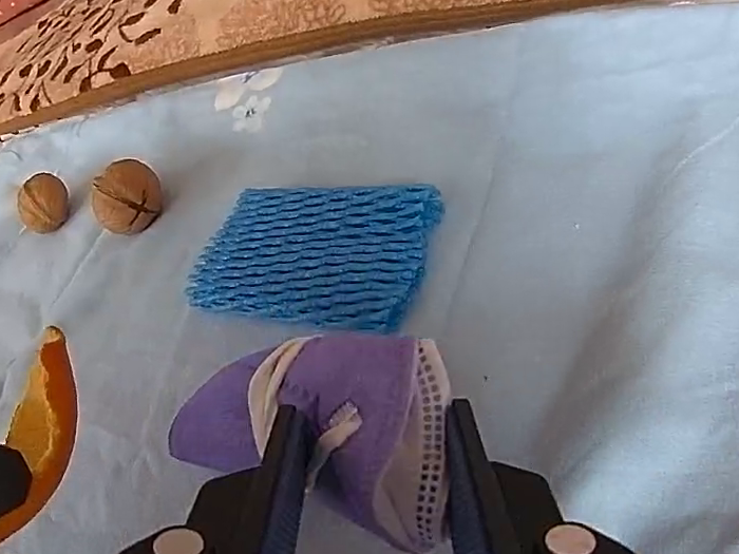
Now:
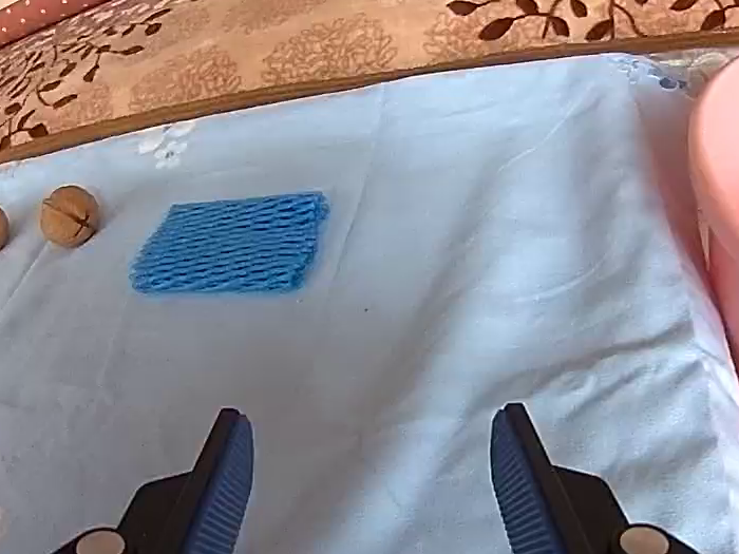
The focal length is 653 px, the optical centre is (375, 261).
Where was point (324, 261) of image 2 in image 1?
[434, 293]
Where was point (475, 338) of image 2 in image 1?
[635, 454]
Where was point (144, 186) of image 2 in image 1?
[215, 158]
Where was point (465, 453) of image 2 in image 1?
out of view
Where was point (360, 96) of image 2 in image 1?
[489, 40]
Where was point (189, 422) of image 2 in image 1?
hidden
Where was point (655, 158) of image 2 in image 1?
out of view
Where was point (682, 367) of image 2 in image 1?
out of view
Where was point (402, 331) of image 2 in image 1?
[533, 425]
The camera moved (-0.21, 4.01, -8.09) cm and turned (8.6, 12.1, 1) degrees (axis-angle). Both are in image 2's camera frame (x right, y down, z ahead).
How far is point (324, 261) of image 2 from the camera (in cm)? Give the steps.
In image 1: (434, 293)
Lens distortion: small
Without the rotation = (434, 293) rotated by (-8.6, -12.1, -1) degrees = (297, 394)
Shift in y = 394 − 261 = 133 px
Pixels from centre = 394 − 261 = 133 px
Depth = (focal length × move down − pixels from centre × move ahead) ÷ shift = (653 × 4.01 − 133 × (-8.09)) ÷ 133 = (2618.53 − (-1075.97)) ÷ 133 = 3694.5 ÷ 133 = 27.8 cm
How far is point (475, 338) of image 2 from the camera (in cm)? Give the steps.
In image 1: (635, 454)
Lens distortion: too large to triangulate
Estimated depth ≈ 22.5 cm
